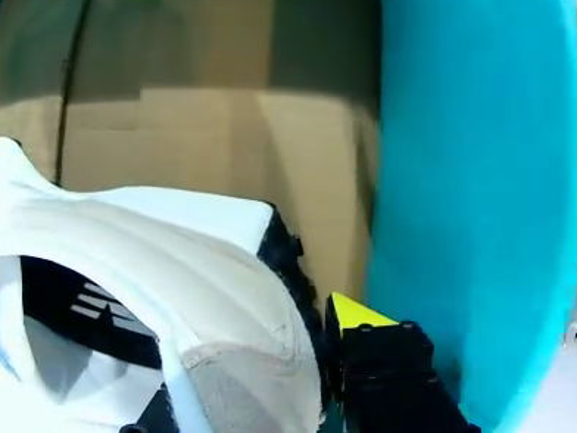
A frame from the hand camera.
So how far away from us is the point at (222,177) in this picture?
The depth is 17.1 cm.

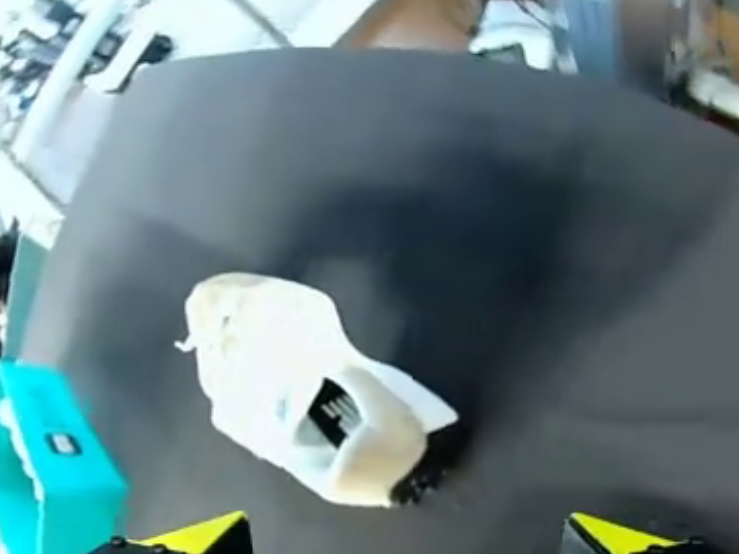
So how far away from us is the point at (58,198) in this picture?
The depth is 292.3 cm.

